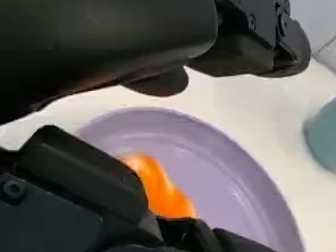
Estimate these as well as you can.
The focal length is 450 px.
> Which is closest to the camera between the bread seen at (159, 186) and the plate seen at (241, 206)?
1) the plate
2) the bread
2
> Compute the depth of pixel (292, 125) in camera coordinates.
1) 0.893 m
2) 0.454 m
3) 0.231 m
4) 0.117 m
2
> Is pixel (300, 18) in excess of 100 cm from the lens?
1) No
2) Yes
1
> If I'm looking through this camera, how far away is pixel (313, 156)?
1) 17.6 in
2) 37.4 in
1
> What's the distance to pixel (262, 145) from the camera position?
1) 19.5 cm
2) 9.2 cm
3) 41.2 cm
3
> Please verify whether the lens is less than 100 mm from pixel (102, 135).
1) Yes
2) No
2
